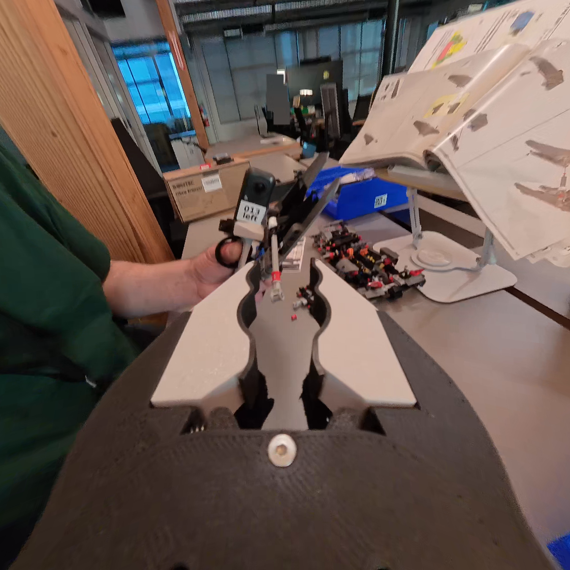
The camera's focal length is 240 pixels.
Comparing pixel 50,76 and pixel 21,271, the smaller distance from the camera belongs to pixel 21,271.
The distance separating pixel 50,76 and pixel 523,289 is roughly 103.6 centimetres.
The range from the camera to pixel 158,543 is 3.8 centimetres.
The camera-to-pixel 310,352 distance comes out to 35.5 centimetres.
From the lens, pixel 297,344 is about 37.0 centimetres away.
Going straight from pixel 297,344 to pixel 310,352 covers 2.5 centimetres.
